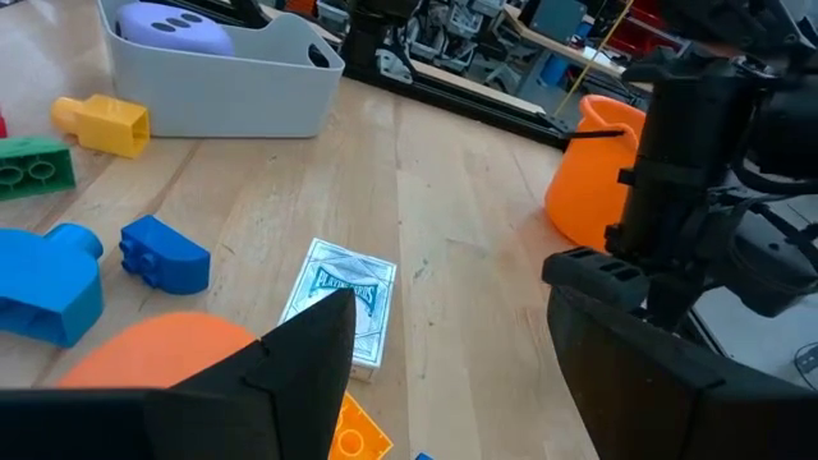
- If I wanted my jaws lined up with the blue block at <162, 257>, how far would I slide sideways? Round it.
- Left: 15 centimetres
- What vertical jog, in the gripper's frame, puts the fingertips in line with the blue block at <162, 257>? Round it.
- Down: 4 centimetres
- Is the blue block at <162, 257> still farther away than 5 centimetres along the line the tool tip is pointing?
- Yes
